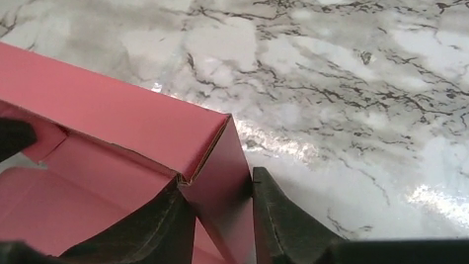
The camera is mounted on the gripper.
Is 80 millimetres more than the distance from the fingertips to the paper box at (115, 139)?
Yes
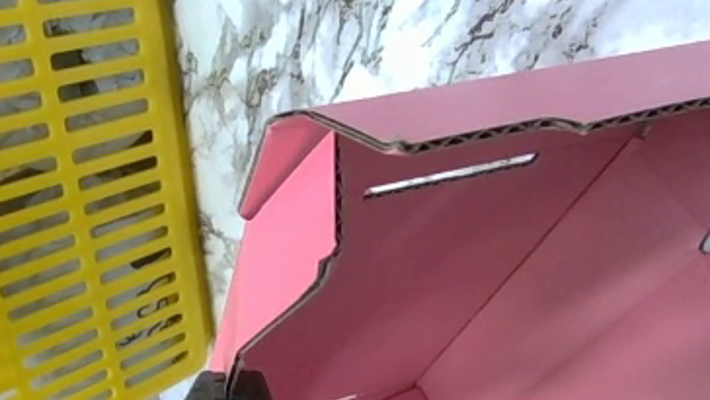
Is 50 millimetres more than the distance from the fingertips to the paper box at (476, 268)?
No
